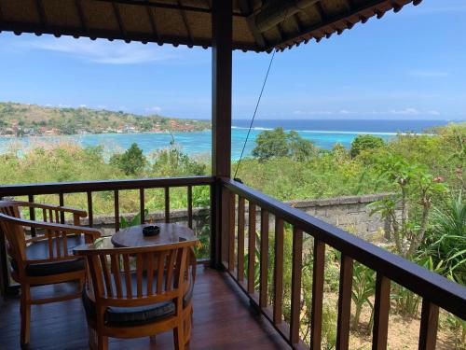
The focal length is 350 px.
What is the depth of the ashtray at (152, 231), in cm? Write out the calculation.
Opposite edges: (142, 230), (160, 230)
Physical span ≈ 11.8 cm
Apparent span = 160 - 142 = 18 px
Distance = focal length × physical span / apparent span = 350 × 11.8 / 18 = 229.4 cm
